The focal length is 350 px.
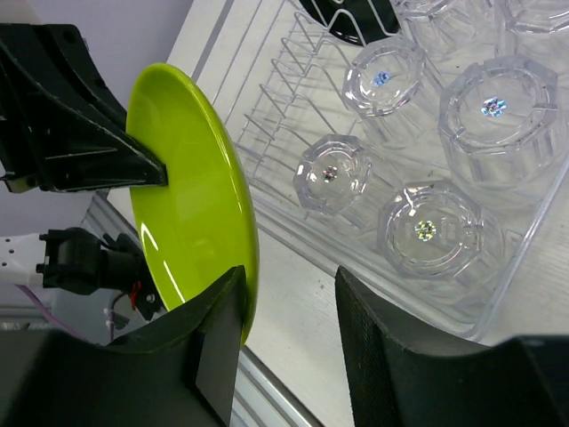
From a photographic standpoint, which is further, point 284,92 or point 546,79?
point 284,92

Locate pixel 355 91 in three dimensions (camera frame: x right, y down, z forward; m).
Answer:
(0.049, -0.098, 0.269)

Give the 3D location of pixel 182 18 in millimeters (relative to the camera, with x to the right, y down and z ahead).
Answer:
(-239, -440, 759)

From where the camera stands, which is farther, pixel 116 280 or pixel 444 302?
pixel 116 280

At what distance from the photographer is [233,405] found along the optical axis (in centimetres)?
10.4

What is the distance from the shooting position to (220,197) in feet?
0.57

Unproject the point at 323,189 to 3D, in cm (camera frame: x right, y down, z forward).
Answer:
(2.4, -2.3, 26.5)

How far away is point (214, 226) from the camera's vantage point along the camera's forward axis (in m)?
0.18

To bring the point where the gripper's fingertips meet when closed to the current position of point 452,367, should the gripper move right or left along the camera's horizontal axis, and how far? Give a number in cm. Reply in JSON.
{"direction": "right", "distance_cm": 2.0}

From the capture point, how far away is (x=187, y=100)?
6.29 inches

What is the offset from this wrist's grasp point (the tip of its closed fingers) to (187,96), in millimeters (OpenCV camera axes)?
(-45, -73, 7)

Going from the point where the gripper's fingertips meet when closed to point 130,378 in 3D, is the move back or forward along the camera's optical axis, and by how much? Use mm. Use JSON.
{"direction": "back", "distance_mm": 102}

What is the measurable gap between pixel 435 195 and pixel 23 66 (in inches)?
9.83

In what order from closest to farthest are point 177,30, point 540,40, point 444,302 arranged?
point 540,40 → point 444,302 → point 177,30

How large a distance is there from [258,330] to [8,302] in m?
0.61

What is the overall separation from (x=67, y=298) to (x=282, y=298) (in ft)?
1.99

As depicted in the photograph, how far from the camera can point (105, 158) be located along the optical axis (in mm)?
204

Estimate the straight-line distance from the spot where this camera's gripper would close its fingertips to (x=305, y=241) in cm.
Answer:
25.3

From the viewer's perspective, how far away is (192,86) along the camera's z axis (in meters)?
0.14

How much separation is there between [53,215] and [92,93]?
67.4 centimetres

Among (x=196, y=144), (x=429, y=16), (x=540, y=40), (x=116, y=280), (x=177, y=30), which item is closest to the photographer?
(x=196, y=144)

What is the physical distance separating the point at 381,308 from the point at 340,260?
27.8cm

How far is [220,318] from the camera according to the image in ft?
0.29

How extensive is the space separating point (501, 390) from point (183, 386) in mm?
51

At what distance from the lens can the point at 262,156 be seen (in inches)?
18.54

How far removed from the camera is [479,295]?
11.09 inches

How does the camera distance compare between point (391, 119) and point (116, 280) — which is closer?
point (391, 119)
